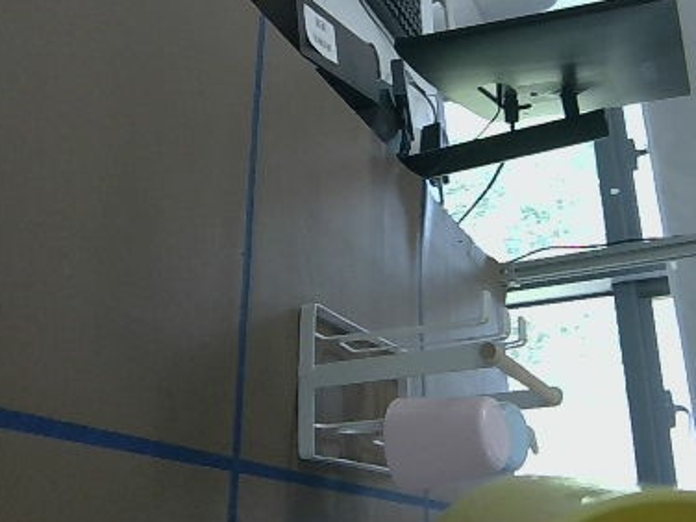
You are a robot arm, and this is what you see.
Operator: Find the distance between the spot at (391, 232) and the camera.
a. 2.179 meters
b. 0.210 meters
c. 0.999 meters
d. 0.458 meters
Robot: c. 0.999 meters
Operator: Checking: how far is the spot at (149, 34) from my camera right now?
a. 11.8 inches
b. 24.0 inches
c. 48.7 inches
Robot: b. 24.0 inches
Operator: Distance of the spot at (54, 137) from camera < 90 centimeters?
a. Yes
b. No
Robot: a. Yes
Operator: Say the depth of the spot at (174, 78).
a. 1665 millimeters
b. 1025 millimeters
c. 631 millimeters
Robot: c. 631 millimeters
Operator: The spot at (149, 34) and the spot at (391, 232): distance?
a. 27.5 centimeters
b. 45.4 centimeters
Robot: b. 45.4 centimeters
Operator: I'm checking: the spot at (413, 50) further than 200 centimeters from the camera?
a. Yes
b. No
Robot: b. No
